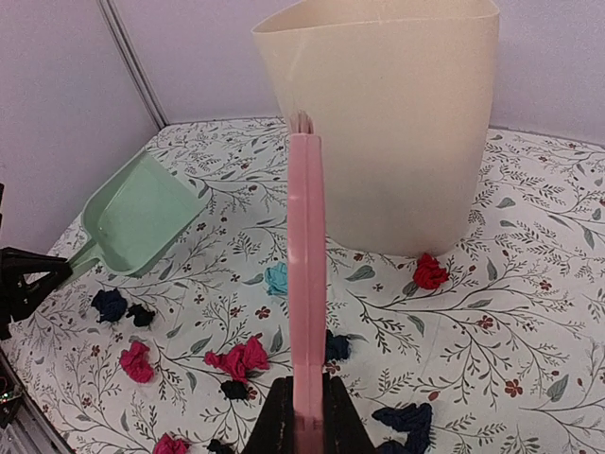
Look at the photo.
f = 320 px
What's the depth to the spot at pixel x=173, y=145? 72.3 centimeters
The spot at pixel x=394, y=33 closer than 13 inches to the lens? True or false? true
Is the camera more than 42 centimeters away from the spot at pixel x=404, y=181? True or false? false
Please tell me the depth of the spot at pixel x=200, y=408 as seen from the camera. 28.8 centimeters
